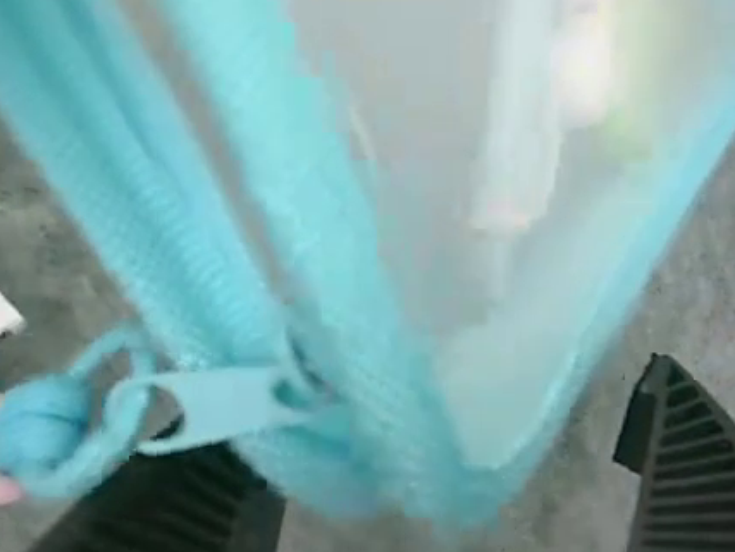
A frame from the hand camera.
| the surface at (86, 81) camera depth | 3.4 in |
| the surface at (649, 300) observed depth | 8.6 in |
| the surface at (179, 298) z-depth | 3.8 in |
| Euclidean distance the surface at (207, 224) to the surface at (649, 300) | 6.3 in |
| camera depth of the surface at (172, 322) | 3.9 in |
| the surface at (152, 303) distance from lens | 3.8 in |
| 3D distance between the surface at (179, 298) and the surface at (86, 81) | 1.1 in |
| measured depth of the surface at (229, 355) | 3.9 in |
